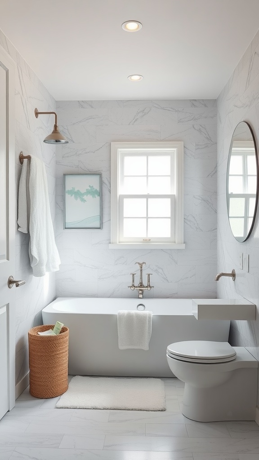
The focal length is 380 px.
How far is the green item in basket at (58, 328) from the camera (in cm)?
313.7
